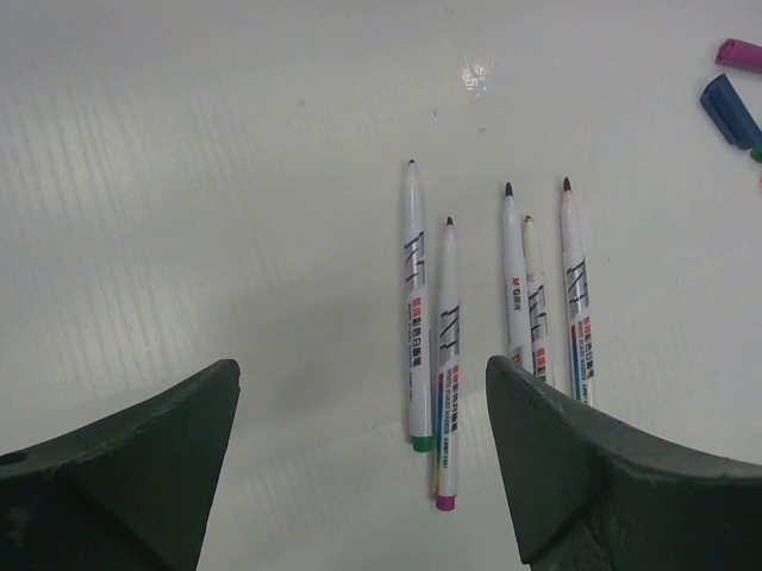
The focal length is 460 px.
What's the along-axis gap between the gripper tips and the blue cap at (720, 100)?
15.1 centimeters.
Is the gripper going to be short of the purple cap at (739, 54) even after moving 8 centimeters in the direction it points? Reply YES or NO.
YES.
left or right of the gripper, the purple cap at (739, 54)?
Right.
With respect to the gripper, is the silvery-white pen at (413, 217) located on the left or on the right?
Right.
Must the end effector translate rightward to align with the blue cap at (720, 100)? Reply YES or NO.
YES.
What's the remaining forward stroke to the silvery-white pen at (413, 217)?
8.4 centimeters.
